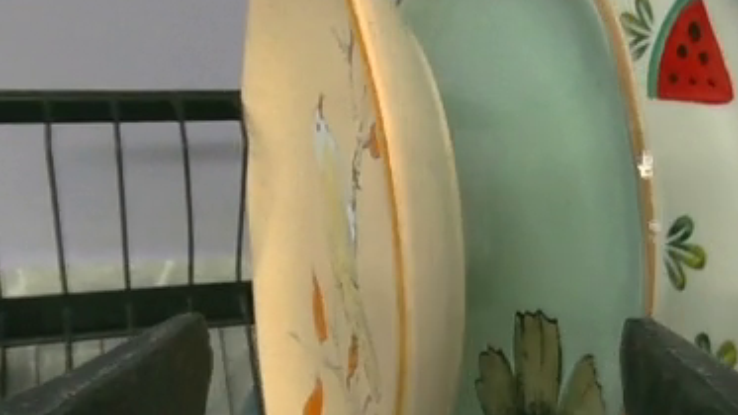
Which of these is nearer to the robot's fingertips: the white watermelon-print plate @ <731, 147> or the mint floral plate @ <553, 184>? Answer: That's the mint floral plate.
